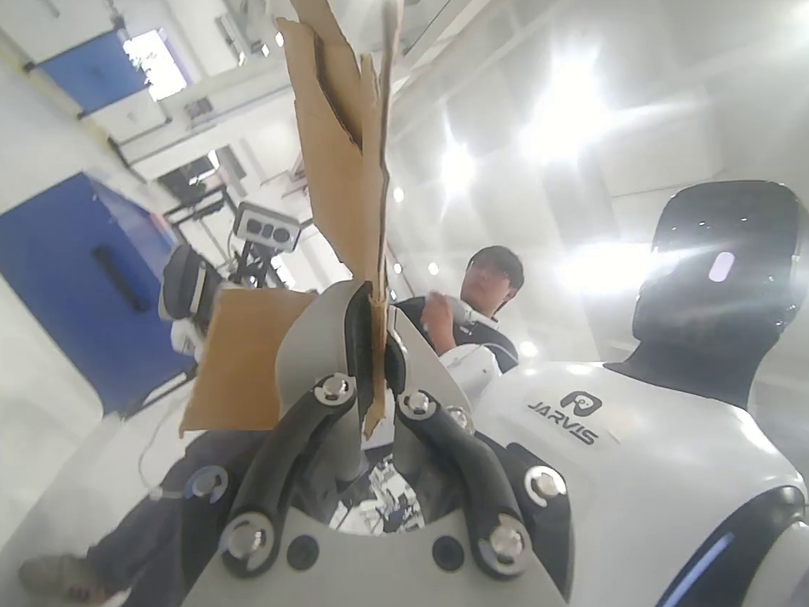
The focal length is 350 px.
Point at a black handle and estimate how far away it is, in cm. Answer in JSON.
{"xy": [101, 253], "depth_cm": 60.9}
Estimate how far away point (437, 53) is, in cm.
552.3
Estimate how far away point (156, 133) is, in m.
4.99
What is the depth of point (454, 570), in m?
0.06
